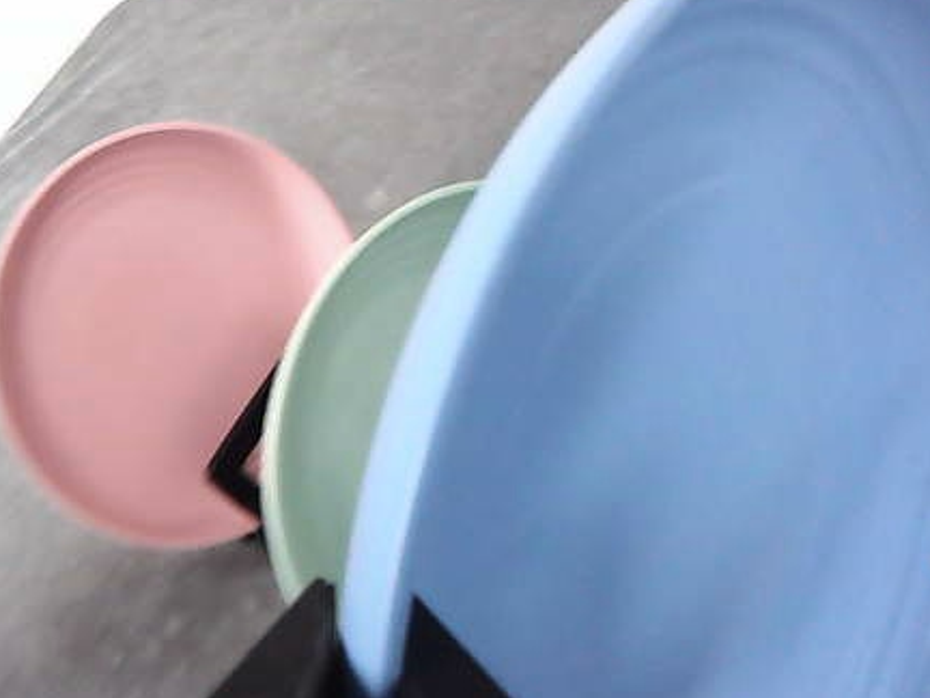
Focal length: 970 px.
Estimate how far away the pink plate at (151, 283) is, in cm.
43.9
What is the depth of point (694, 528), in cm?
17.8
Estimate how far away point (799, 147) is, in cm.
16.5
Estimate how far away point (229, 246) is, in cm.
47.8
